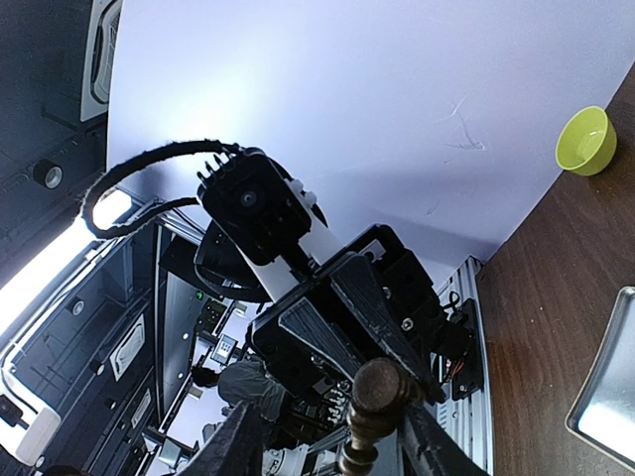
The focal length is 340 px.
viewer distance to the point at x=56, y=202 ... 196.4 centimeters
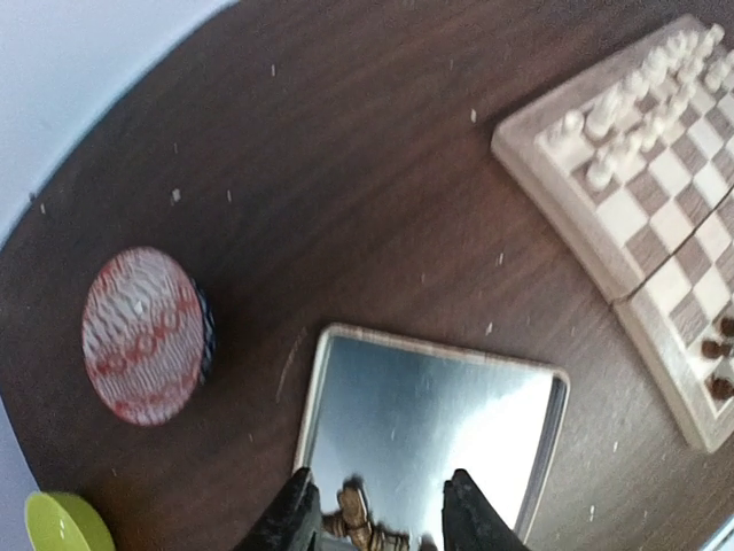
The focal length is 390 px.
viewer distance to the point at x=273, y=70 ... 30.1 centimeters
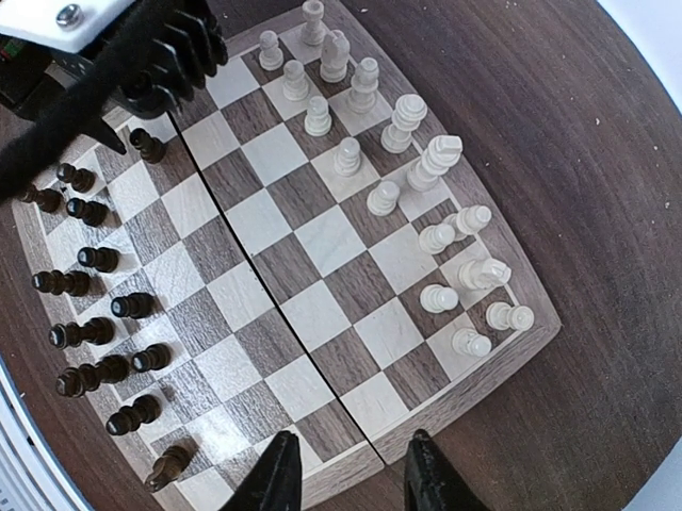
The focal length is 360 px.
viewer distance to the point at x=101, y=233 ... 19.0 centimeters
